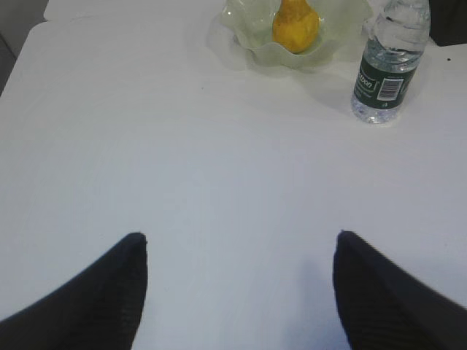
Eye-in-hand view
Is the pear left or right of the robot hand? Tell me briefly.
From what I can see, right.
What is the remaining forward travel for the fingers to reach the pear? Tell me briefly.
Roughly 42.6 centimetres.
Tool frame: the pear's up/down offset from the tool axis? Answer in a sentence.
Shift 7.2 centimetres up to line up.
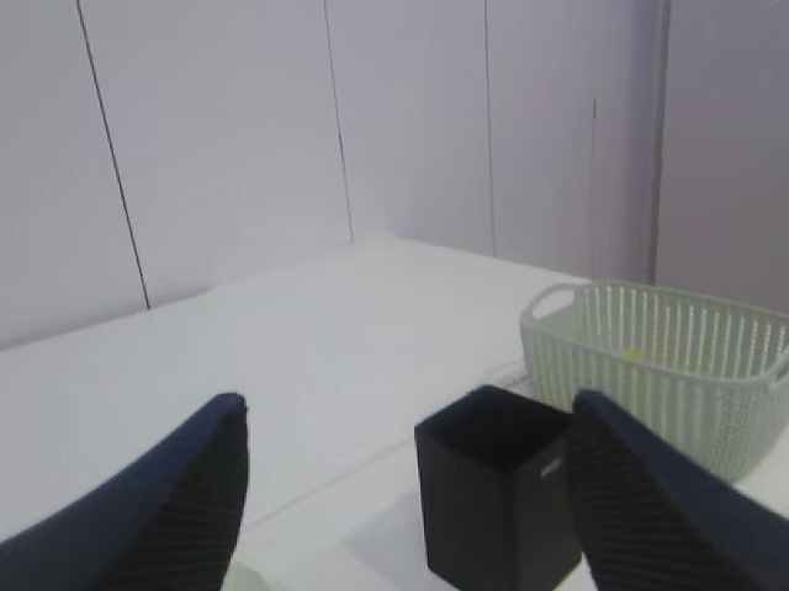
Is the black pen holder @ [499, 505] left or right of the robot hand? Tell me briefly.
From what I can see, right.
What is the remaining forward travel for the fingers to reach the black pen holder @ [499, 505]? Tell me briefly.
Roughly 16.9 centimetres.
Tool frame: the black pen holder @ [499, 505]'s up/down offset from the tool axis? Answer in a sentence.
Shift 16.8 centimetres down to line up.
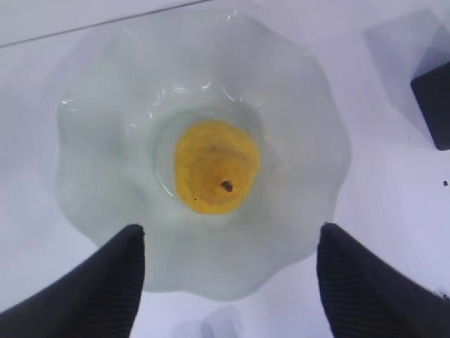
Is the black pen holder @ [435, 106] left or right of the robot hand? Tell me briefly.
From what I can see, right.
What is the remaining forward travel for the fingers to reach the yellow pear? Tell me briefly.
Roughly 16.7 centimetres.
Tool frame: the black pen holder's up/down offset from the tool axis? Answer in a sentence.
Shift 0.5 centimetres up to line up.
